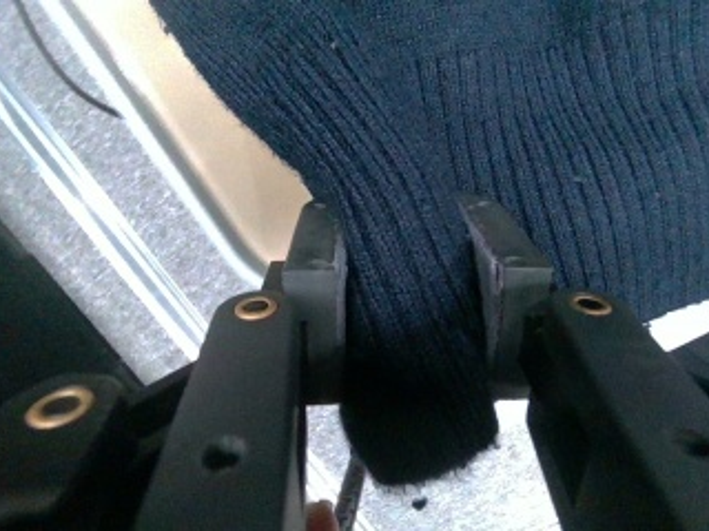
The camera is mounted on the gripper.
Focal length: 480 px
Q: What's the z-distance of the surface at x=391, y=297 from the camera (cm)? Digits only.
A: 9.7
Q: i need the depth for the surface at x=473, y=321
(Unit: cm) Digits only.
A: 9.7
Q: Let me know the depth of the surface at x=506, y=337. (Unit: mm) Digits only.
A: 86
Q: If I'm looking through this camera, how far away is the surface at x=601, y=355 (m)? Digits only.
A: 0.065
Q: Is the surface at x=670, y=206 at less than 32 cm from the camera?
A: yes
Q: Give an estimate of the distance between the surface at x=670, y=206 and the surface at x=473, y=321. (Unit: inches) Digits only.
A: 3.2
